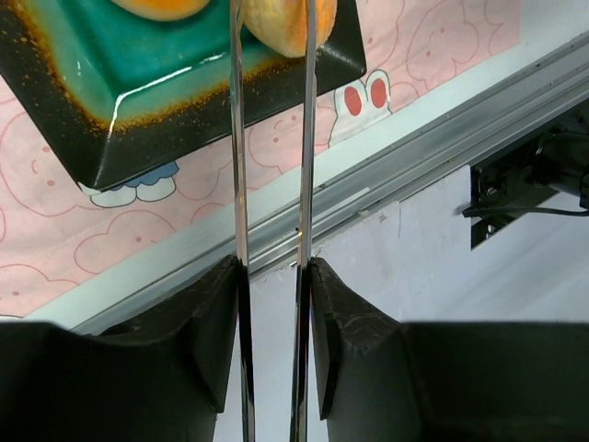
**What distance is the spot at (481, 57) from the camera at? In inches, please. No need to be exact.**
13in

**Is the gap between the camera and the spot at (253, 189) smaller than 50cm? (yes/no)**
yes

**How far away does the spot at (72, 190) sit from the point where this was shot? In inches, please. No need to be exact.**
9in

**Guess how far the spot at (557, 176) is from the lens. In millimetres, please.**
381mm

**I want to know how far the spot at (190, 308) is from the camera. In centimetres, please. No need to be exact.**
9cm

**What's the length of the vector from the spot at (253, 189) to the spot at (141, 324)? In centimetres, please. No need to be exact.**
22cm

